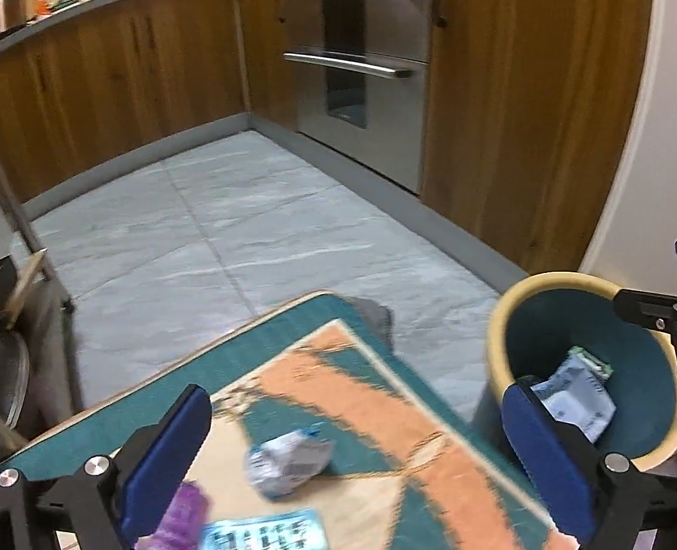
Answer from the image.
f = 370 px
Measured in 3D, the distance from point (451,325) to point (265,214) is 599 mm.
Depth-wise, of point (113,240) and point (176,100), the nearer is point (113,240).
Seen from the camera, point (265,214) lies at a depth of 1005 mm.
